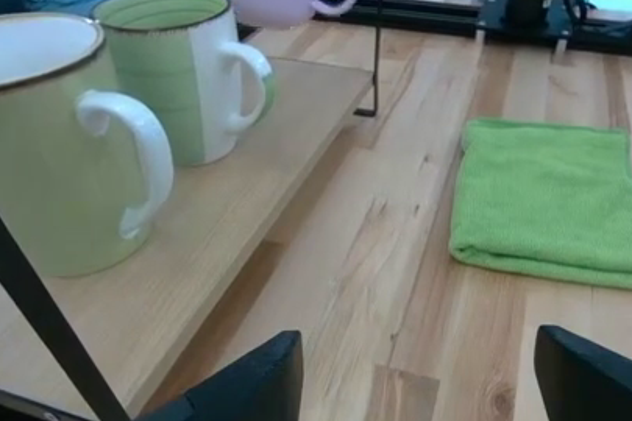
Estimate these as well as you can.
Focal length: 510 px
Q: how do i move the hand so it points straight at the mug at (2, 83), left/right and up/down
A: 6.6 inches left, 2.1 inches up
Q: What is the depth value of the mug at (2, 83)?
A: 8.4 inches
